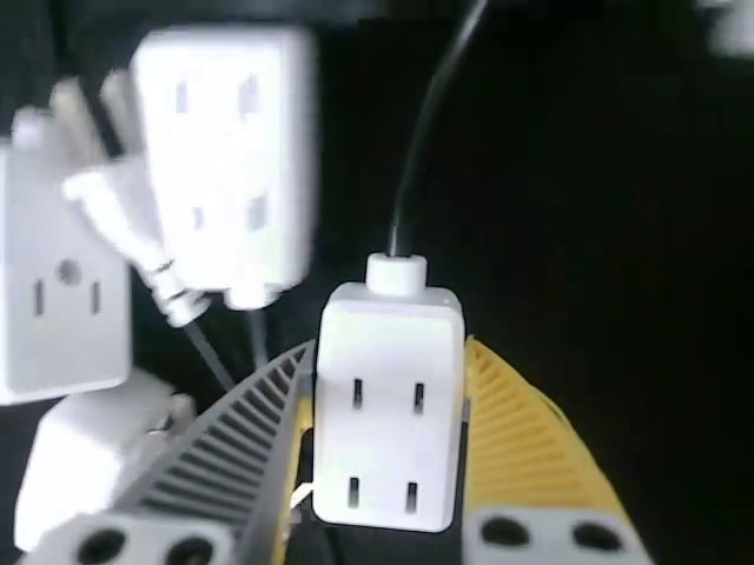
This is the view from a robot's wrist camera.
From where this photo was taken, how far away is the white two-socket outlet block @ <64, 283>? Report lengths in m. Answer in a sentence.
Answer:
I'd estimate 0.114 m.
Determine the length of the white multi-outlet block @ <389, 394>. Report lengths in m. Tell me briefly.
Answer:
Somewhere around 0.055 m.
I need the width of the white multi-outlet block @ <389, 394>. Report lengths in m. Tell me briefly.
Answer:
roughly 0.029 m
